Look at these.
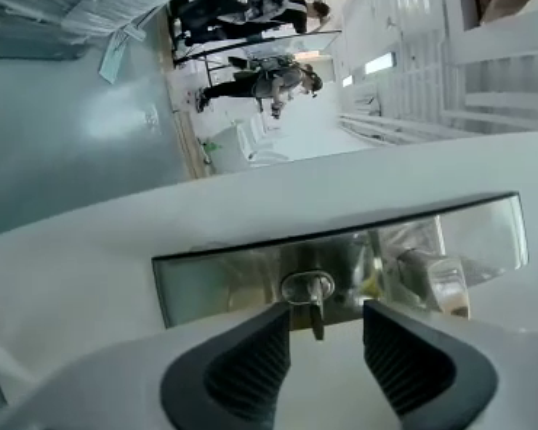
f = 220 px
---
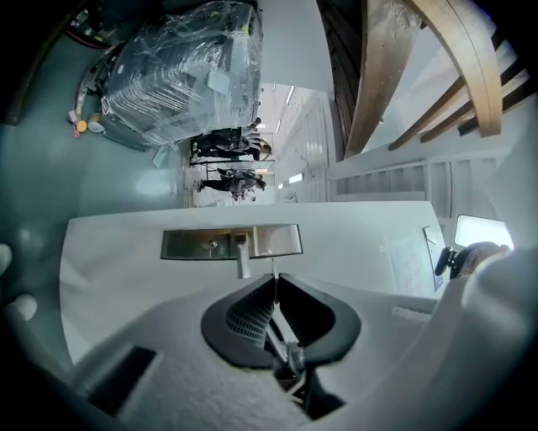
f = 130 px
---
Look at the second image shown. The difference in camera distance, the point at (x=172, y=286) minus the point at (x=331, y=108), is -131.3 centimeters.
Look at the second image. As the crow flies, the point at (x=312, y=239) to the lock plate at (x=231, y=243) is 18.3 centimeters.
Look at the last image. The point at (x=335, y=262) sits 26.9 centimeters from the camera.
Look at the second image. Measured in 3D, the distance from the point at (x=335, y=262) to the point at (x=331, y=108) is 228.7 centimeters.
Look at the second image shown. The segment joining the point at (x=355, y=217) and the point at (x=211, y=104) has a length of 80.7 centimeters.
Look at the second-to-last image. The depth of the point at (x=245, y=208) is 15.7 centimeters.
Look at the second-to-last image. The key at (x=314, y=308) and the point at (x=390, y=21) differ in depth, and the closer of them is the key at (x=314, y=308).
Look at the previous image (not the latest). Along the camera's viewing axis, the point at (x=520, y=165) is 12.6 centimeters out.
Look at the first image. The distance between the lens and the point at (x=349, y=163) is 15.0 centimeters.
